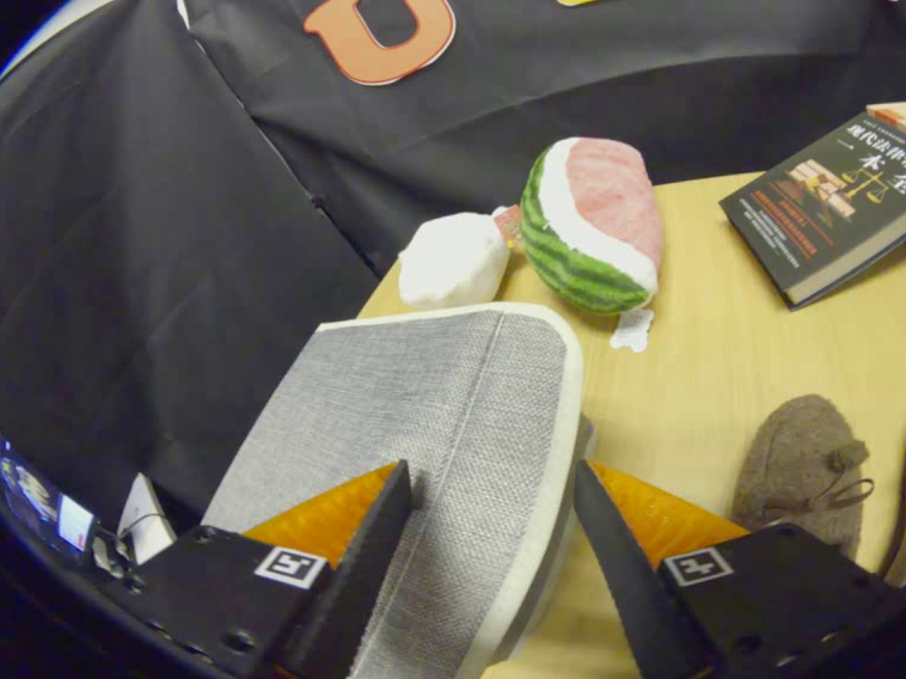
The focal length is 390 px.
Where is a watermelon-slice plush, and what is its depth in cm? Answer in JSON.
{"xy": [592, 228], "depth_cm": 33.8}
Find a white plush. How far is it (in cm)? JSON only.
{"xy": [453, 258], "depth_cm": 43.4}
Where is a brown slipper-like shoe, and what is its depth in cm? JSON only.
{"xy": [814, 441], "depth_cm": 15.7}
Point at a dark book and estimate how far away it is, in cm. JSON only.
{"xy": [809, 226], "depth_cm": 27.6}
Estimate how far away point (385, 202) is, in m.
0.849
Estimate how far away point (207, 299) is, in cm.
68.7
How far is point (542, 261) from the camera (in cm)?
37.9
